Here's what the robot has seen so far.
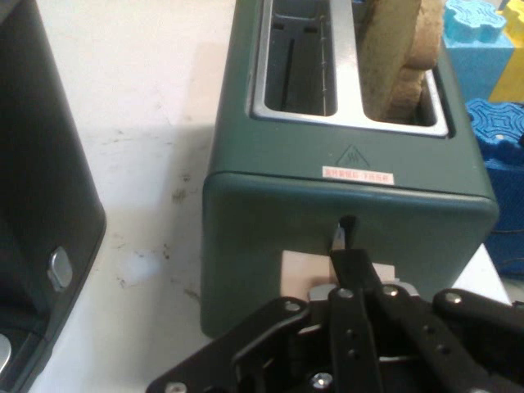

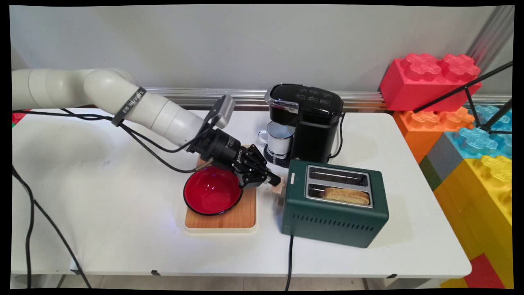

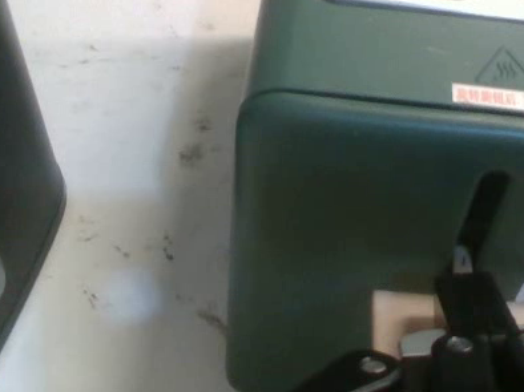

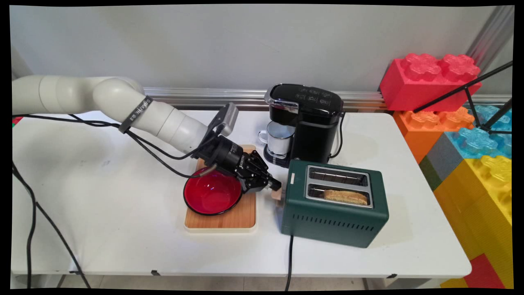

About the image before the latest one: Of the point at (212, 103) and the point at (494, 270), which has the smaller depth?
the point at (494, 270)
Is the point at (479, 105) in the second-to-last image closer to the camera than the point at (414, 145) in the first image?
yes
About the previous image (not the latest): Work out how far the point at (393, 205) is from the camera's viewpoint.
0.203 m
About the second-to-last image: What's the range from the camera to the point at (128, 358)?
0.311 m
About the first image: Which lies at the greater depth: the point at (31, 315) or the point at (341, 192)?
the point at (31, 315)
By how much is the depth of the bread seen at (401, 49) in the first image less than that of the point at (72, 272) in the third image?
0.076 m
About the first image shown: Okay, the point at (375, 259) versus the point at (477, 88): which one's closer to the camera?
the point at (375, 259)
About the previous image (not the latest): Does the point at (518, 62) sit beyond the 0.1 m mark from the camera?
yes
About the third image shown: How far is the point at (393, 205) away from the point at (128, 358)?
0.149 m
